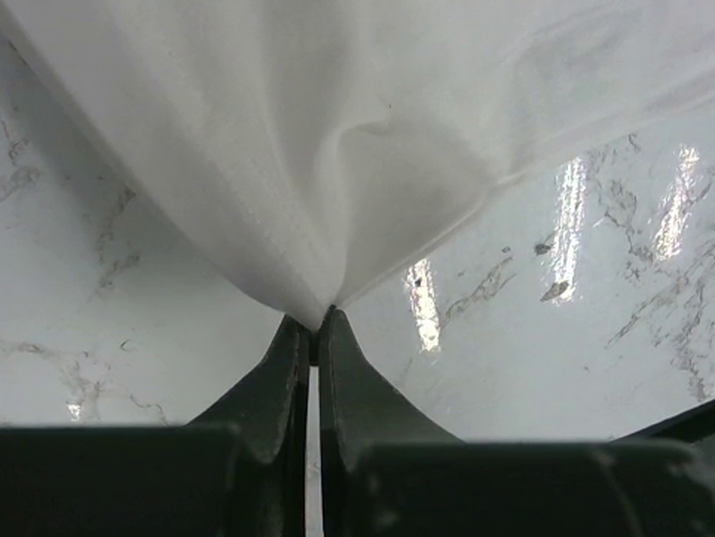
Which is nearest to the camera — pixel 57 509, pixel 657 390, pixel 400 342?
pixel 57 509

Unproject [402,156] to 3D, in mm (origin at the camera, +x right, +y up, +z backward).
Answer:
(11, 29, -153)

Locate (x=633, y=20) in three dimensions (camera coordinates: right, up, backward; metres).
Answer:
(0.071, 0.064, -0.151)

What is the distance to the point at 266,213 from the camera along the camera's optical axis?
0.146 m

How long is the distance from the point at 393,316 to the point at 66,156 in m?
0.112

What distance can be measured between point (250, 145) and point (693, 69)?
0.128 meters

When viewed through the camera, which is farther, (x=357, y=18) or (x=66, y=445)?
(x=357, y=18)

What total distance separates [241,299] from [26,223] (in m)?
0.061

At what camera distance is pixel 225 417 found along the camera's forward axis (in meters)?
0.081

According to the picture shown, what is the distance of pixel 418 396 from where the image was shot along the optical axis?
0.231 meters

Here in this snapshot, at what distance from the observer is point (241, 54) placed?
122mm

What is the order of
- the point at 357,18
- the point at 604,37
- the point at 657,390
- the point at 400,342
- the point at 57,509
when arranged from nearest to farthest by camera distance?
the point at 57,509, the point at 357,18, the point at 604,37, the point at 400,342, the point at 657,390

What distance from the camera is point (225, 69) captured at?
0.403 ft

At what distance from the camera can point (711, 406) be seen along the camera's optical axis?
335 millimetres

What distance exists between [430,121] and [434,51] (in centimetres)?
1.8

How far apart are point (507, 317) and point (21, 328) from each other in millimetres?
159

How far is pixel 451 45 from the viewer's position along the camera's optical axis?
13.9 centimetres

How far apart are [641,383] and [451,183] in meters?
0.182

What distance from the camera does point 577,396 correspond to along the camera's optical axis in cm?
27.3

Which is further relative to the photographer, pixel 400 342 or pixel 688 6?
pixel 400 342

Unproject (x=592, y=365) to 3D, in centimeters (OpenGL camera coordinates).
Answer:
(10.1, -4.2, -25.9)

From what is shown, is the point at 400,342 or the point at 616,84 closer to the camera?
the point at 616,84

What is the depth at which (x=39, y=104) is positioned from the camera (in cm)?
11.6
